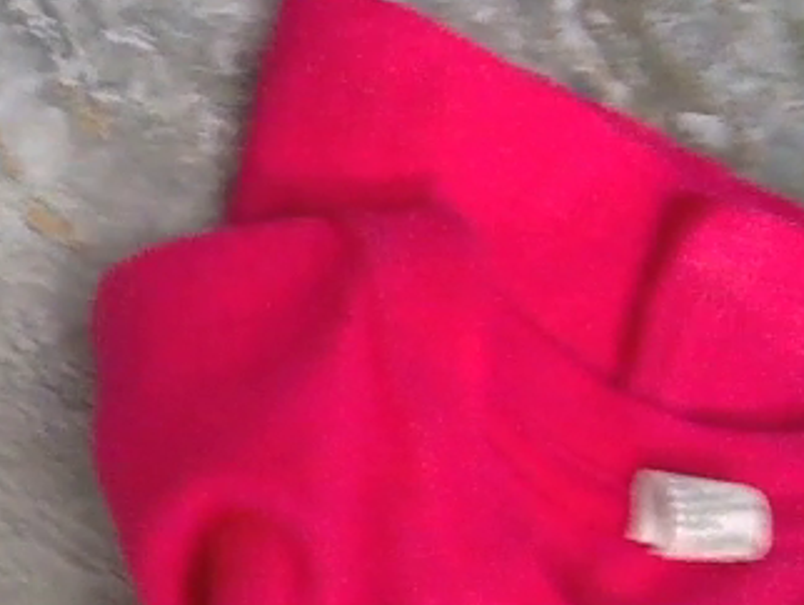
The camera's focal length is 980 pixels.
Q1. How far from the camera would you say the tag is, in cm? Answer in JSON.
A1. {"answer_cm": 20.9}

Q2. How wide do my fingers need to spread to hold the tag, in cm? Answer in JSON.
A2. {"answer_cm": 1.8}

